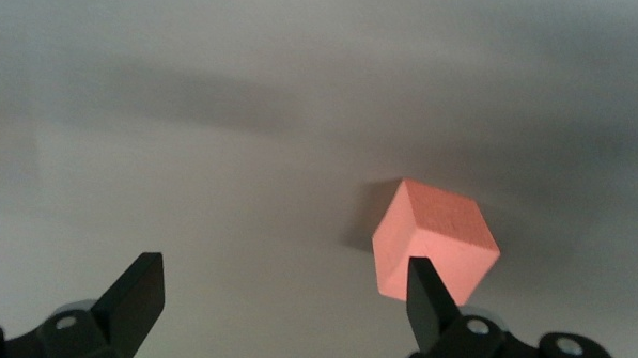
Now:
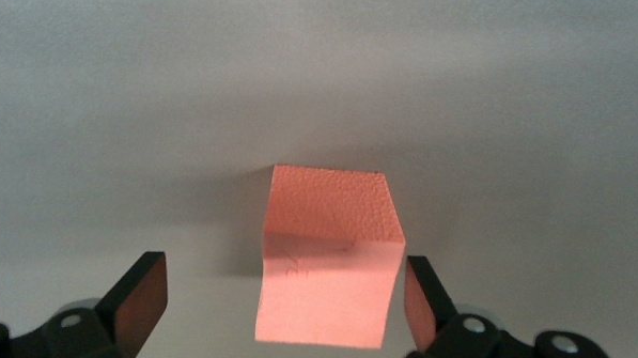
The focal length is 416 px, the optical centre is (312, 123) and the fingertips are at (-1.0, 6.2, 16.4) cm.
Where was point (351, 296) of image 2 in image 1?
[456, 279]
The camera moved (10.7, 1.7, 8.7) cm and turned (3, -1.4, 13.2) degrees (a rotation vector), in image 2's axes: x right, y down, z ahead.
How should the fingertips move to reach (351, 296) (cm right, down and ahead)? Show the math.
In image 1: (456, 279)
Lens distortion: small
With the camera's turn undone = (456, 279) rotated by (-3, 1.4, -13.2) degrees = (506, 266)
Parallax in x = 506 − 351 = 155 px
Pixels from centre = 506 − 312 = 194 px
Depth = (focal length × move right − pixels from centre × move ahead) ÷ parallax = (416 × 10.7 − 194 × 8.7) ÷ 155 = (4451.2 − 1687.8) ÷ 155 = 2763.4 ÷ 155 = 17.8 cm
Right of the camera = (x − centre x) × depth ÷ focal length = (351 − 312) × 17.8 ÷ 416 = 1.7 cm
Down from the camera = (y − centre y) × depth ÷ focal length = (296 − 123) × 17.8 ÷ 416 = 7.4 cm
Offset = (right, down, depth) − fingertips = (1.7, 7.4, 17.8) − (-1.0, 6.2, 16.4) = (2.7, 1.2, 1.4) cm
Between the fingers? maybe
